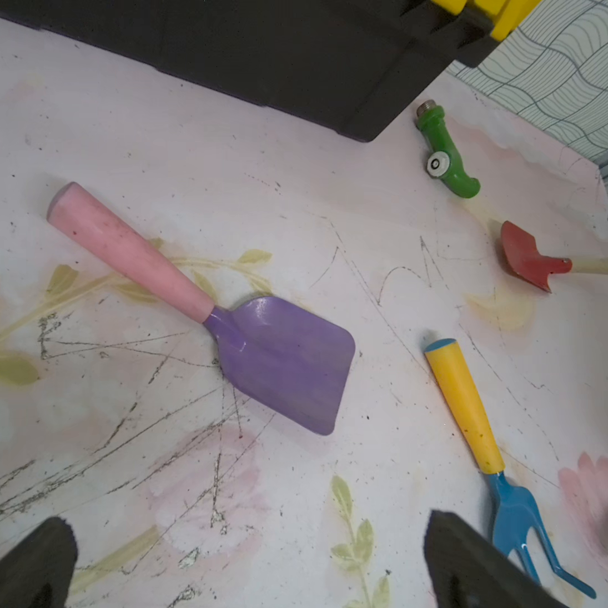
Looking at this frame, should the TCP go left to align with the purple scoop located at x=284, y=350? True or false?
False.
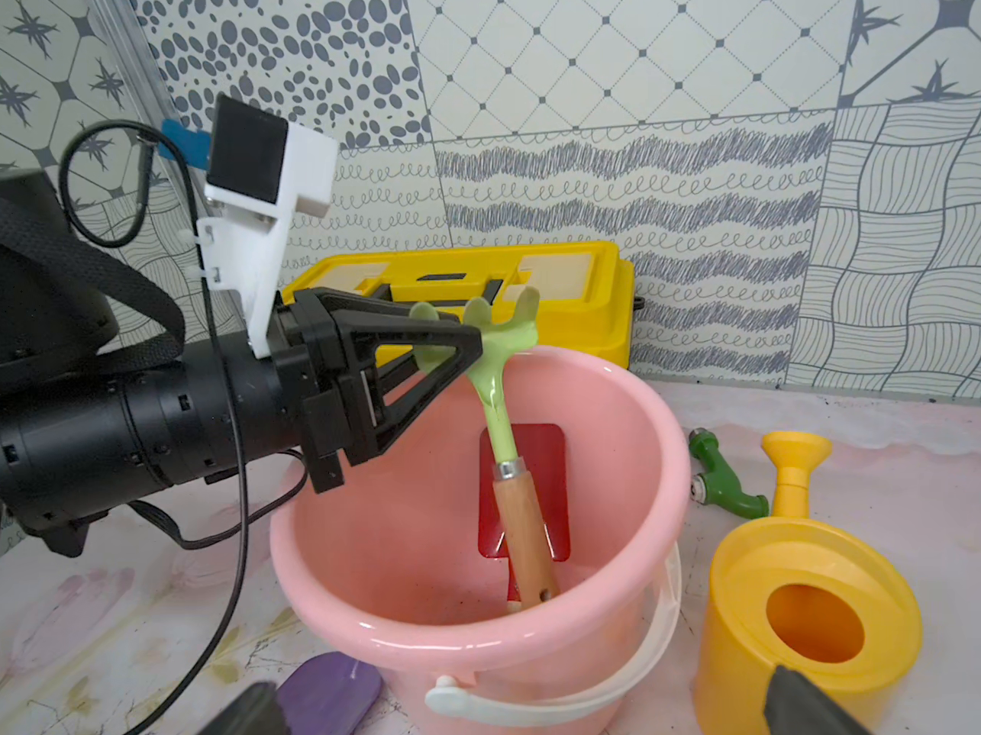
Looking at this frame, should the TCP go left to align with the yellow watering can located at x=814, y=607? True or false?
False.
